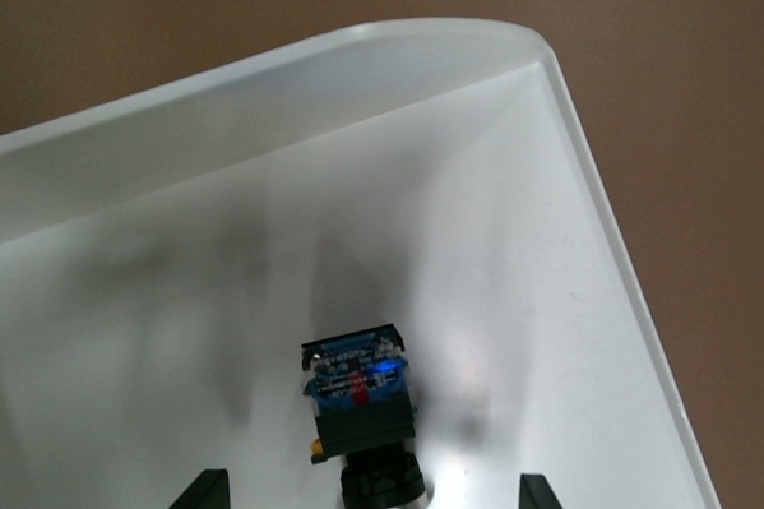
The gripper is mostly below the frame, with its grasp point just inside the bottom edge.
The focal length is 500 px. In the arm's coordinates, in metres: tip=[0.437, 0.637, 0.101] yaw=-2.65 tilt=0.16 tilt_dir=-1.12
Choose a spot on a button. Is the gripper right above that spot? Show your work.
Button: at (367, 433)
Spot straight below the gripper: (379, 484)
Error right in the picture: about -0.004 m
Error up in the picture: about 0.017 m
Picture right, in the arm's axes = (cos(yaw), sin(yaw)) = (cos(-2.65), sin(-2.65)) = (-0.882, -0.472)
Picture up, in the arm's axes = (-sin(yaw), cos(yaw)) = (0.472, -0.882)
Move = error right * picture right + error up * picture up = -0.004 * (-0.882, -0.472) + 0.017 * (0.472, -0.882) = (0.012, -0.013) m
Goal = tip + move = (0.437, 0.637) + (0.012, -0.013) = (0.449, 0.624) m
Length of the move = sqrt(0.012^2 + (-0.013)^2) = 0.018 m
Lined up (within 0.02 m)? 0.018 < 0.02, so yes
